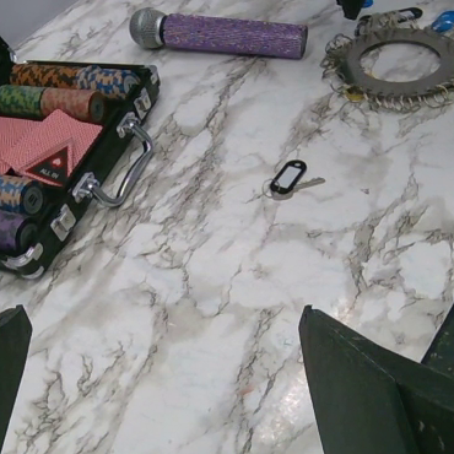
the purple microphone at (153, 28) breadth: 39 mm.
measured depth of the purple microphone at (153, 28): 627 mm.
